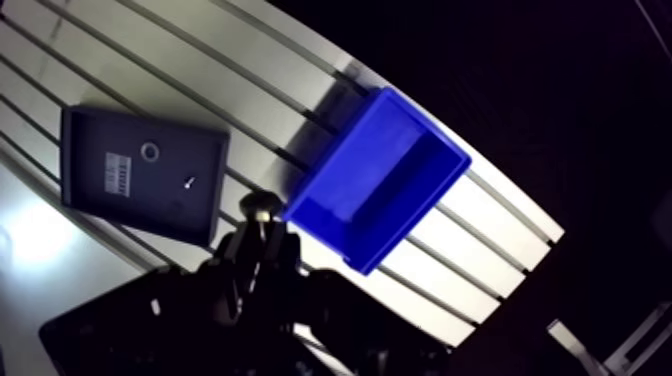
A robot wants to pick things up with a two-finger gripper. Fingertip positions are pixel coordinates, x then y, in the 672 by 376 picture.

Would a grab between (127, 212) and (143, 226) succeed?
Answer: No

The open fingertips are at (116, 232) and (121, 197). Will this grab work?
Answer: Yes

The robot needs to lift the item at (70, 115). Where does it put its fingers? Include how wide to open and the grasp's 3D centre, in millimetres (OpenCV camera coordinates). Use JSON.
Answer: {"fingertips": [[127, 233], [130, 202]], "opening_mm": 43, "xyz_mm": [-244, 24, 415]}

